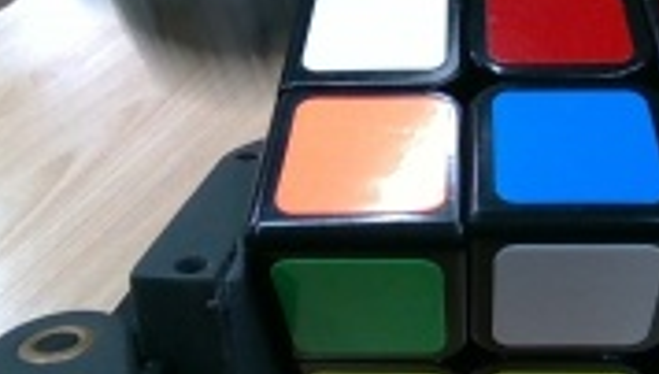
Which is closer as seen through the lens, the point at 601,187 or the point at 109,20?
the point at 601,187

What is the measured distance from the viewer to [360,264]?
0.254 ft

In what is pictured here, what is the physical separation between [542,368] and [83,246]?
0.737ft

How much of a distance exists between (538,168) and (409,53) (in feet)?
0.070

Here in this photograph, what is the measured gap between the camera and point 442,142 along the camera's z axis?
8.0 cm

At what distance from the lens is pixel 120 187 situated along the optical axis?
307mm

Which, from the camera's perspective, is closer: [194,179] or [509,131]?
[509,131]

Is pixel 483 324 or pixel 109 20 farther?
pixel 109 20

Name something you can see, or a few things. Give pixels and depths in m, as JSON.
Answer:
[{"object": "colour cube", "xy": [560, 194], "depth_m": 0.074}]

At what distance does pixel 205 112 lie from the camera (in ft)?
1.106

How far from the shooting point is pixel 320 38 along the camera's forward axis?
0.303ft

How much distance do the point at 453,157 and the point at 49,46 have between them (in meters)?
0.362

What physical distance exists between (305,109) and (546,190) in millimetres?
27

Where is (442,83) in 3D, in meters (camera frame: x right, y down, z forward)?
(0.012, -0.011, 0.085)

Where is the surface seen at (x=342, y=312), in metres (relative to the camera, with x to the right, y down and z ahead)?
(0.002, 0.013, 0.083)

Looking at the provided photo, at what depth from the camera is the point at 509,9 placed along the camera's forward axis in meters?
0.092

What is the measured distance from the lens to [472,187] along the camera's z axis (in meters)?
0.076

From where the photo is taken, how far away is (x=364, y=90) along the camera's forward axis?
0.283 ft
